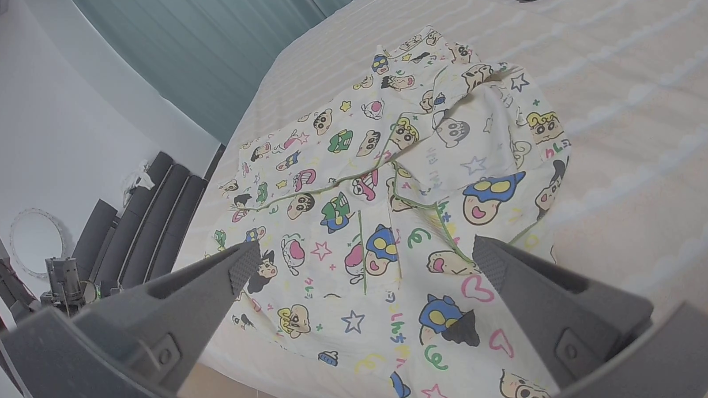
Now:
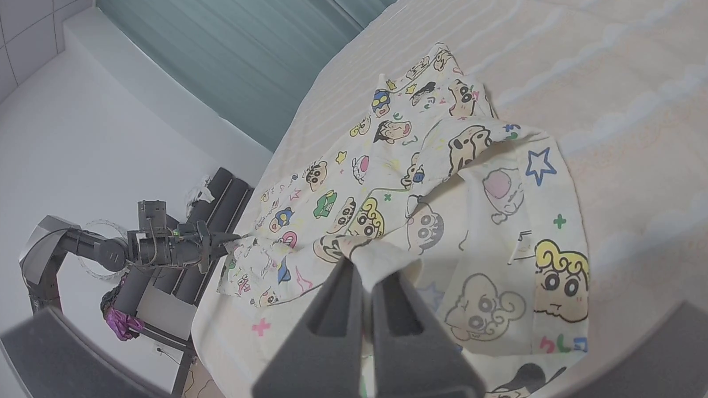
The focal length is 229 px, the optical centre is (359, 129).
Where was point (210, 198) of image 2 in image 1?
[150, 185]
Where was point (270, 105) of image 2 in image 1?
[218, 87]
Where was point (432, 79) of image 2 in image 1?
[426, 50]
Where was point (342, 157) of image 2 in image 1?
[347, 106]
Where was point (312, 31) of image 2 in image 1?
[273, 13]
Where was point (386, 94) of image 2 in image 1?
[385, 58]
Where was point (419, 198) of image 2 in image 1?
[446, 111]
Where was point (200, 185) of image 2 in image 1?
[138, 170]
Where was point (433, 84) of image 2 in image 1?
[427, 54]
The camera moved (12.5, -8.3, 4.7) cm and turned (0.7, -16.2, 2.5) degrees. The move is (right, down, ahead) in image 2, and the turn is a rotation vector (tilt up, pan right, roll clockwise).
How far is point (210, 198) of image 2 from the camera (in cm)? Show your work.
Match in image 1: (150, 185)
Lens distortion: too large to triangulate
Estimated depth ~ 175.2 cm
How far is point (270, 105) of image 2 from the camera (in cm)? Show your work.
Match in image 1: (218, 87)
Lens distortion: too large to triangulate
Estimated depth ~ 205.1 cm
